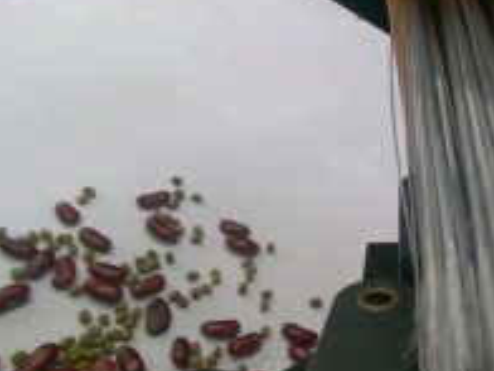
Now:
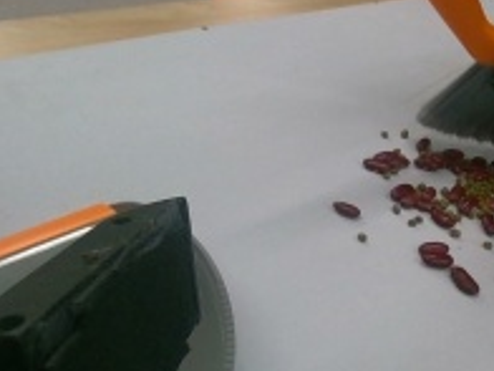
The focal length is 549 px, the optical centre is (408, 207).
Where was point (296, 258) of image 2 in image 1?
out of view
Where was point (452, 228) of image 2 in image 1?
out of view
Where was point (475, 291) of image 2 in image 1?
out of view
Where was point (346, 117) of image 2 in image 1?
out of view
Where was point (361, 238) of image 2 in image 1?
out of view
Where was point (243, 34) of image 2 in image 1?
out of view
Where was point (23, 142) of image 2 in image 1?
out of view
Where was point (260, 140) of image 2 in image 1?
out of view
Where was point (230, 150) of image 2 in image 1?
out of view
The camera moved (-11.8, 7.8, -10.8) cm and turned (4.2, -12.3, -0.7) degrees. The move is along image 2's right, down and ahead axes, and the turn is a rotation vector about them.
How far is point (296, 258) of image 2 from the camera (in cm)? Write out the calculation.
In image 1: out of view, so can't triangulate
Depth by eye ≈ 25.7 cm
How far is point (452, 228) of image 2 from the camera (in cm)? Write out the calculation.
In image 1: out of view, so can't triangulate
Depth by eye ≈ 29.8 cm
